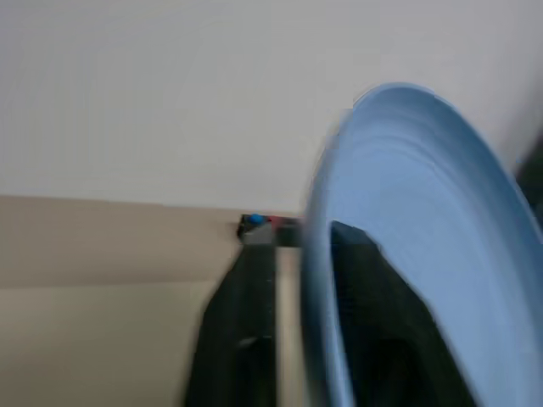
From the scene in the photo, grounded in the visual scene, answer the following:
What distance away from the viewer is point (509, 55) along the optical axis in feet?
2.669

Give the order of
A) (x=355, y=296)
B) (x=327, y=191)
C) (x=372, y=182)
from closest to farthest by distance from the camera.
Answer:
(x=355, y=296)
(x=327, y=191)
(x=372, y=182)

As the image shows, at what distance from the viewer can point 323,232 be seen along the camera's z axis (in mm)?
85

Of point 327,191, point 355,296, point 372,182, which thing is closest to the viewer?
point 355,296

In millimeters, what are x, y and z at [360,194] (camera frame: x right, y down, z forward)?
(37, -4, 138)

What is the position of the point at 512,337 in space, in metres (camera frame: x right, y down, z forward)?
(0.129, 0.071, 0.177)

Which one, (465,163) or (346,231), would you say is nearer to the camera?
(346,231)

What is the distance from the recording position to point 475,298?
183mm

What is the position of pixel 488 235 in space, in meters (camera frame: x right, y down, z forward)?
(0.131, 0.019, 0.200)

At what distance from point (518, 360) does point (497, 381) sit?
0.022 m

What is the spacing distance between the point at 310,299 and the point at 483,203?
0.176 metres

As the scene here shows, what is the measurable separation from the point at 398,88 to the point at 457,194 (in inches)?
3.21

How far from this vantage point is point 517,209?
0.660 ft

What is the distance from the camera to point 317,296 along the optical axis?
7.5 centimetres

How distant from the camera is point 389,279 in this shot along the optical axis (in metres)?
0.068

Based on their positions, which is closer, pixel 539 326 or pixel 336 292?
pixel 336 292

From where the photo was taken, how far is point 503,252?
0.654 feet

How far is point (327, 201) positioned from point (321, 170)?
1.2 centimetres

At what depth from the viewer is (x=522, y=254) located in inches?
7.76

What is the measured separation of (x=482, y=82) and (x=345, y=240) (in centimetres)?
95.2

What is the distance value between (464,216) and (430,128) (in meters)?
0.059

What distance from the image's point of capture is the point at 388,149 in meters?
0.157
